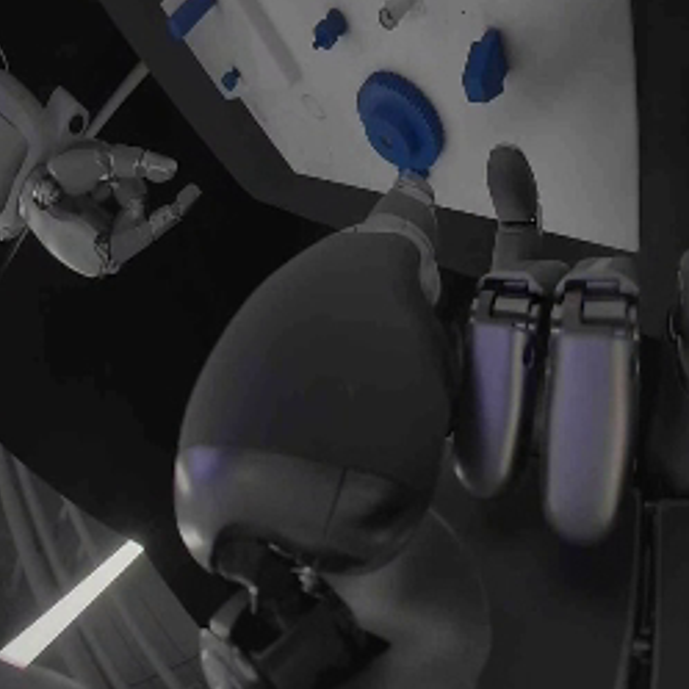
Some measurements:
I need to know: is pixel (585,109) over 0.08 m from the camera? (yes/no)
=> Yes.
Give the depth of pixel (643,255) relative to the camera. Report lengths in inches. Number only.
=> 7.0
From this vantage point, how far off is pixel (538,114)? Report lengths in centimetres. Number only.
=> 15.1
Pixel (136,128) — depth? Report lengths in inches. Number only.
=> 46.0
